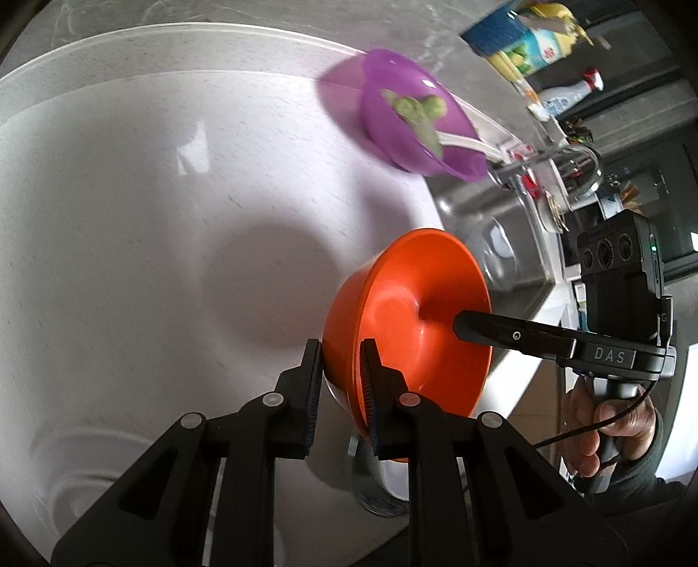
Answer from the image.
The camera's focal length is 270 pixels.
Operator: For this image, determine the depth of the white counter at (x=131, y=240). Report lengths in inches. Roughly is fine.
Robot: About 7 inches.
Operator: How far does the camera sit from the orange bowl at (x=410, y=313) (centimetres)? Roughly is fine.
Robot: About 19 centimetres.
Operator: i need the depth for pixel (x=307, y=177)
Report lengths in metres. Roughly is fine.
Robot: About 0.30 metres.
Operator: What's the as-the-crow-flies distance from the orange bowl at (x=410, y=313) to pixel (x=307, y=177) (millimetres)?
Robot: About 202 millimetres.
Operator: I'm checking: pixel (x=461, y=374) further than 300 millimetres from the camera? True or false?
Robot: False.
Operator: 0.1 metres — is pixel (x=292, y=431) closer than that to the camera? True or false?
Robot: True.
